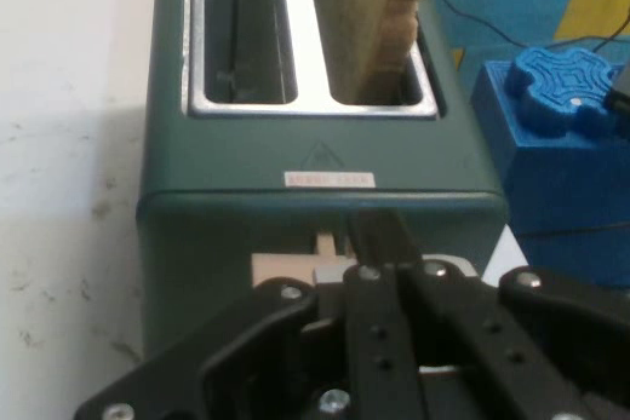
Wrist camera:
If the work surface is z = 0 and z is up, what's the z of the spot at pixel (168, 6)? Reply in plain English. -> It's 15.7 cm up.
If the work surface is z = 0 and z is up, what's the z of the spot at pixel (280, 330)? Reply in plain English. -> Its height is 22.4 cm.
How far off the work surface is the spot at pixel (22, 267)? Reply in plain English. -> Its height is 0.0 cm.
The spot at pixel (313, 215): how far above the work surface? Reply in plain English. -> It's 15.1 cm up.
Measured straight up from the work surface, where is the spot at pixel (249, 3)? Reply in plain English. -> Its height is 11.4 cm.
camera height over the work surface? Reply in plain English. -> It's 33.9 cm up.
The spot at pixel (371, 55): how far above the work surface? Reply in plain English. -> Its height is 15.7 cm.
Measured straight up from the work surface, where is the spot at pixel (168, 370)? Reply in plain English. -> It's 23.3 cm up.
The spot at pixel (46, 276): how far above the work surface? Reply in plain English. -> Its height is 0.0 cm.
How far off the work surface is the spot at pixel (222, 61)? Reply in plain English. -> It's 7.8 cm up.
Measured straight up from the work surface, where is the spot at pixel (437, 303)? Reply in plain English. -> It's 23.0 cm up.
